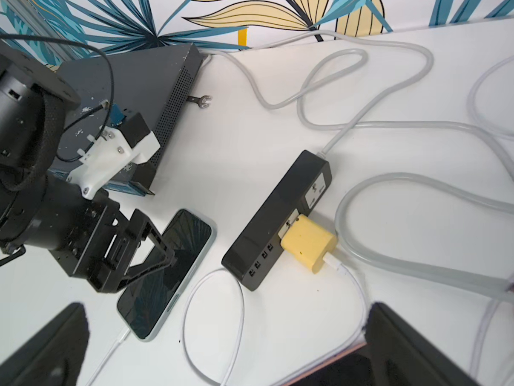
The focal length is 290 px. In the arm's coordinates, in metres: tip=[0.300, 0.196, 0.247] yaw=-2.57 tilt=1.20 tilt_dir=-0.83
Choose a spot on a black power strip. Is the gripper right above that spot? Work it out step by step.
Black power strip: pixel (255, 250)
Spot straight below the gripper: (322, 378)
Error right in the picture: about -0.042 m
Error up in the picture: about 0.099 m
Picture right, in the arm's axes = (cos(yaw), sin(yaw)) = (cos(-2.57), sin(-2.57)) = (-0.841, -0.541)
Picture up, in the arm's axes = (-sin(yaw), cos(yaw)) = (0.541, -0.841)
Move = error right * picture right + error up * picture up = -0.042 * (-0.841, -0.541) + 0.099 * (0.541, -0.841) = (0.089, -0.061) m
Goal = tip + move = (0.300, 0.196) + (0.089, -0.061) = (0.389, 0.135) m
Length of the move = sqrt(0.089^2 + (-0.061)^2) = 0.108 m
Lined up (within 0.02 m)? 0.108 >= 0.02, so no
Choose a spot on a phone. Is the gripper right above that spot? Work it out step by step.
Phone: pixel (147, 300)
Spot straight below the gripper: (322, 378)
Error right in the picture: about -0.198 m
Error up in the picture: about 0.077 m
Picture right, in the arm's axes = (cos(yaw), sin(yaw)) = (cos(-2.57), sin(-2.57)) = (-0.841, -0.541)
Picture up, in the arm's axes = (-sin(yaw), cos(yaw)) = (0.541, -0.841)
Move = error right * picture right + error up * picture up = -0.198 * (-0.841, -0.541) + 0.077 * (0.541, -0.841) = (0.208, 0.042) m
Goal = tip + move = (0.300, 0.196) + (0.208, 0.042) = (0.508, 0.238) m
Length of the move = sqrt(0.208^2 + 0.042^2) = 0.212 m
Lined up (within 0.02 m)? 0.212 >= 0.02, so no
